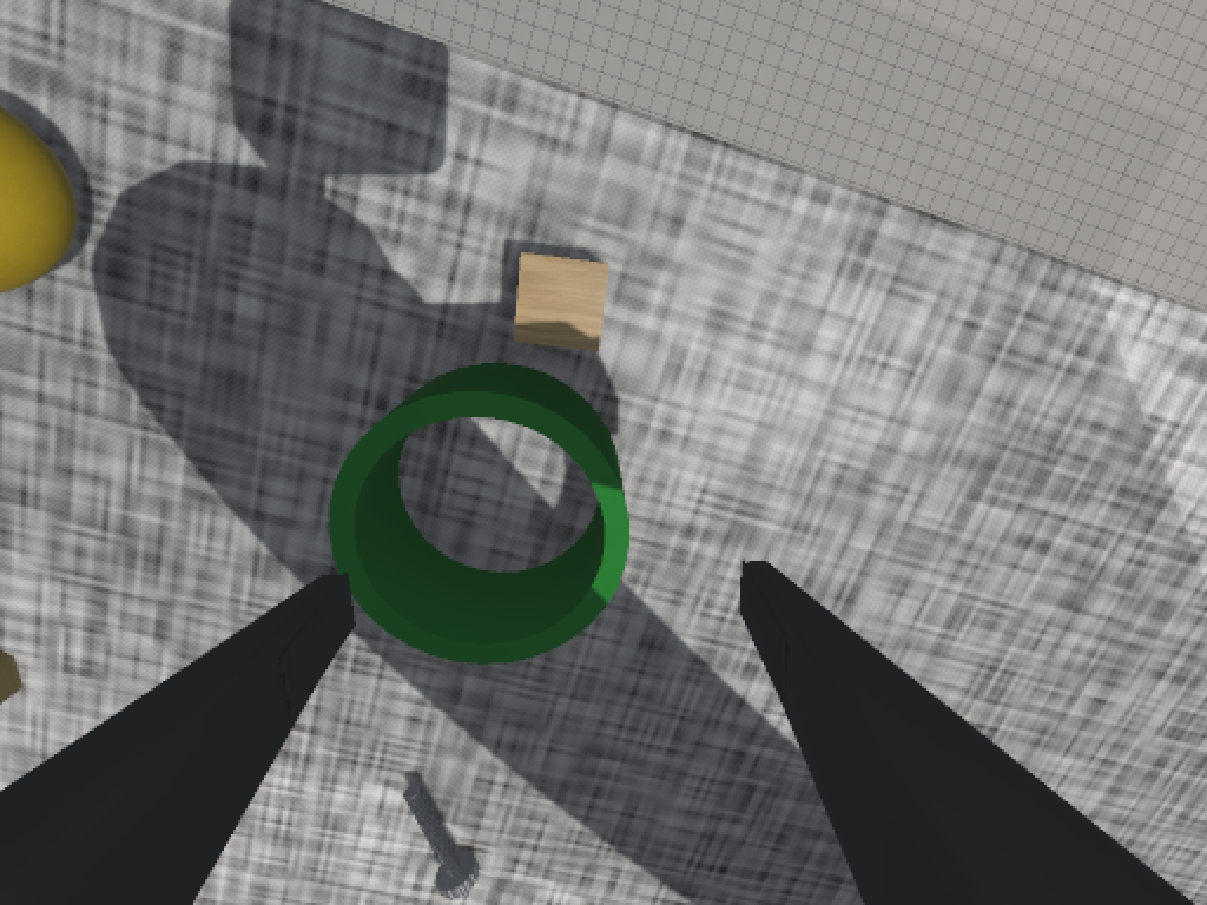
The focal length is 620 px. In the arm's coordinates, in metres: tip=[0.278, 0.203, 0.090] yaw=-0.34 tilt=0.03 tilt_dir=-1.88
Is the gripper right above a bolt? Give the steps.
Bolt: pixel (453, 861)
Where the gripper would land: (561, 456)
Gap right in the image ≈ -0.054 m
Gap up in the image ≈ -0.186 m
Image right, in the arm's axes = (cos(yaw), sin(yaw)) = (cos(-0.34), sin(-0.34)) = (0.943, -0.333)
Image up, in the arm's axes = (-sin(yaw), cos(yaw)) = (0.333, 0.943)
Move = gap right × image right + gap up × image up = -0.054 × (0.943, -0.333) + (-0.186) × (0.333, 0.943) = (-0.113, -0.157) m
New position = tip + move = (0.278, 0.203) + (-0.113, -0.157) = (0.165, 0.046) m
Distance to move = √((-0.113)² + (-0.157)²) = 0.193 m
Lined up (within 0.02 m)? 0.193 ≥ 0.02, so no
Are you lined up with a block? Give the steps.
Block: pixel (559, 302)
Where the gripper would land: (561, 456)
Gap right in the image ≈ 0.003 m
Gap up in the image ≈ 0.058 m
Image right, in the arm's axes = (cos(yaw), sin(yaw)) = (cos(-0.34), sin(-0.34)) = (0.943, -0.333)
Image up, in the arm's axes = (-sin(yaw), cos(yaw)) = (0.333, 0.943)
Move = gap right × image right + gap up × image up = 0.003 × (0.943, -0.333) + 0.058 × (0.333, 0.943) = (0.022, 0.054) m
New position = tip + move = (0.278, 0.203) + (0.022, 0.054) = (0.300, 0.257) m
Distance to move = √(0.022² + 0.054²) = 0.058 m
Lined up (within 0.02 m)? 0.058 ≥ 0.02, so no
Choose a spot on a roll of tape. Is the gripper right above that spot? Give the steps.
Roll of tape: pixel (453, 590)
Where the gripper would land: (561, 456)
Gap right in the image ≈ -0.040 m
Gap up in the image ≈ -0.044 m
Image right, in the arm's axes = (cos(yaw), sin(yaw)) = (cos(-0.34), sin(-0.34)) = (0.943, -0.333)
Image up, in the arm's axes = (-sin(yaw), cos(yaw)) = (0.333, 0.943)
Move = gap right × image right + gap up × image up = -0.040 × (0.943, -0.333) + (-0.044) × (0.333, 0.943) = (-0.052, -0.028) m
New position = tip + move = (0.278, 0.203) + (-0.052, -0.028) = (0.226, 0.175) m
Distance to move = √((-0.052)² + (-0.028)²) = 0.059 m
Lined up (within 0.02 m)? 0.059 ≥ 0.02, so no
